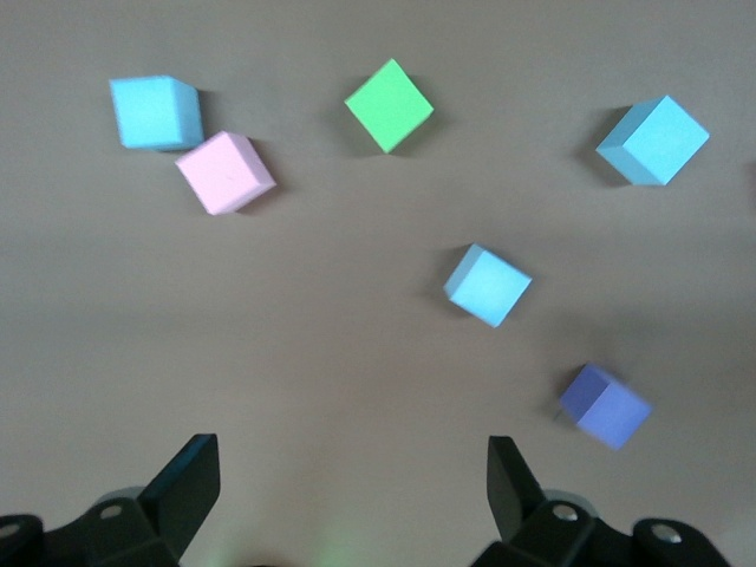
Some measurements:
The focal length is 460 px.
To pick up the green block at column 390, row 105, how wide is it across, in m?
Just about 0.06 m.
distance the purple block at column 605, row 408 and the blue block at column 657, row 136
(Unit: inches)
11 in
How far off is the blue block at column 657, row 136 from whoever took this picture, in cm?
44 cm, roughly.
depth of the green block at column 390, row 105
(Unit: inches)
I'd say 17 in.
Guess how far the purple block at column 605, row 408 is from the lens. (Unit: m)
It's about 0.50 m away.
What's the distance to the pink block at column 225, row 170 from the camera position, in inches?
Around 18 in.
